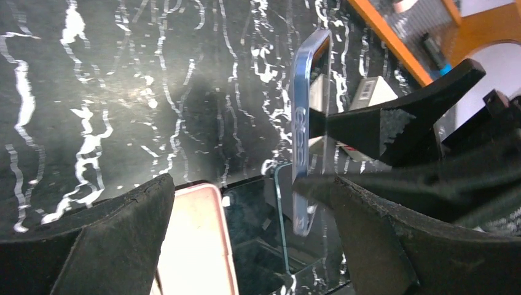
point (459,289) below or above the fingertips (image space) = below
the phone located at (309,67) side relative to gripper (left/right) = right
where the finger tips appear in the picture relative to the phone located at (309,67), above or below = below
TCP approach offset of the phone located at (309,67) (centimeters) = 4.2
